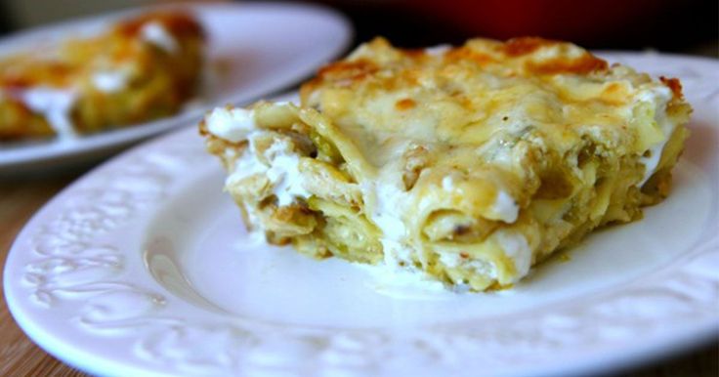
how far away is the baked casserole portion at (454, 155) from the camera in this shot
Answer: roughly 12.5 inches
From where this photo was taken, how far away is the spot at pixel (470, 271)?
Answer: roughly 12.5 inches
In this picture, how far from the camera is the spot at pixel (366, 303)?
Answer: roughly 12.7 inches
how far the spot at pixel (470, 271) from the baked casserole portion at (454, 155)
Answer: roughly 1.1 inches
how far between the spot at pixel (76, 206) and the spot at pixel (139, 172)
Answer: roughly 1.1 inches
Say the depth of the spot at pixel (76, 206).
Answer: roughly 15.3 inches
